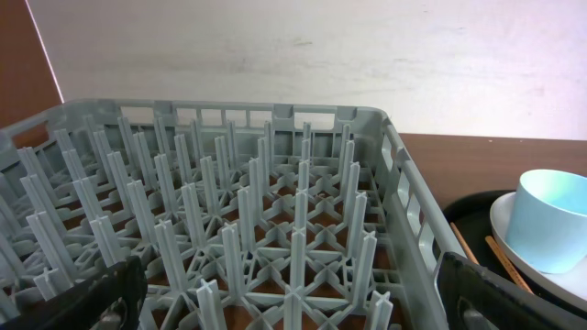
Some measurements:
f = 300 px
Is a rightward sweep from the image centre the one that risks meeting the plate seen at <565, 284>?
yes

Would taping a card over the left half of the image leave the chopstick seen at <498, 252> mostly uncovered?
yes

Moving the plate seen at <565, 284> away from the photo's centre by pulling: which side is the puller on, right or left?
right

